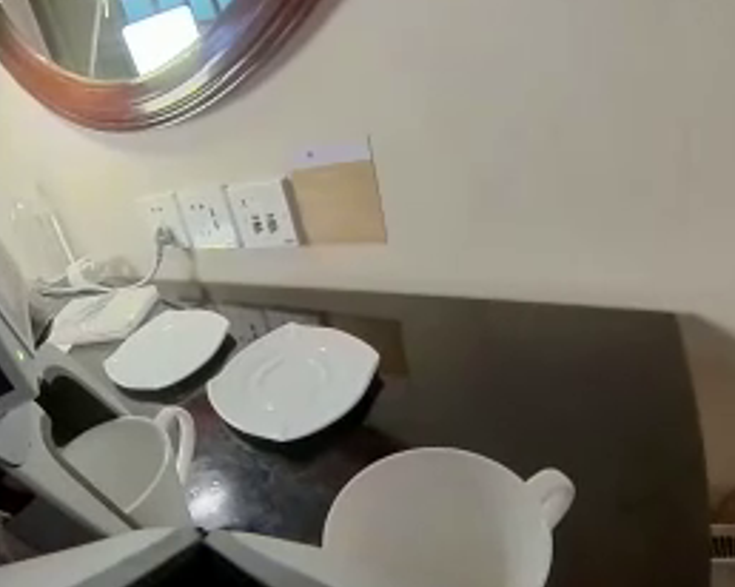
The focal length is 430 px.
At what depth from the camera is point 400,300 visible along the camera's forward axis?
48.9 cm

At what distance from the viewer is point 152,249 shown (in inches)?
25.27

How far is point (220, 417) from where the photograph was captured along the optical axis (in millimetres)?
353

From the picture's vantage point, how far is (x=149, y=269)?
2.211ft

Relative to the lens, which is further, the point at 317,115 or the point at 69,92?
the point at 69,92

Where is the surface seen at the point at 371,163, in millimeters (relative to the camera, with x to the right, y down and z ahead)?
(8, -132, 445)

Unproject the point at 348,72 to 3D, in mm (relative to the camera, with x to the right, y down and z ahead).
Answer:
(-8, -213, 402)

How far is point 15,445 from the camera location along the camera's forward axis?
0.119 metres

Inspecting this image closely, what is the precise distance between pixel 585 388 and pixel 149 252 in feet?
2.063

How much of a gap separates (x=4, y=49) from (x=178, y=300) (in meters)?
0.548

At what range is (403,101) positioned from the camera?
40.1 centimetres

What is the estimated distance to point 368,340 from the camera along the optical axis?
0.431 m

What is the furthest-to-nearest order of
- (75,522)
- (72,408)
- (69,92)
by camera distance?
(69,92), (72,408), (75,522)

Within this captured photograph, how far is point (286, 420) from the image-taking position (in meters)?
0.332

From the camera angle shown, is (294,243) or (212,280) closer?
(294,243)

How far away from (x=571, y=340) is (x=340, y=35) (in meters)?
0.342

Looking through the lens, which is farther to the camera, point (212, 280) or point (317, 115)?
point (212, 280)

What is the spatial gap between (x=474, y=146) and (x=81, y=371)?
37.4 cm

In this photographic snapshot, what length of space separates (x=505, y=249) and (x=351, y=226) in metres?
0.163

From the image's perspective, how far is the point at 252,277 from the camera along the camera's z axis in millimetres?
588

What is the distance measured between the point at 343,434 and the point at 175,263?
0.453m

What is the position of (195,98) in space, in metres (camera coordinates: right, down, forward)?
(-0.186, -0.231, 0.445)

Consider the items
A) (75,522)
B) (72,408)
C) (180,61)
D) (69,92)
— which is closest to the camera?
(75,522)
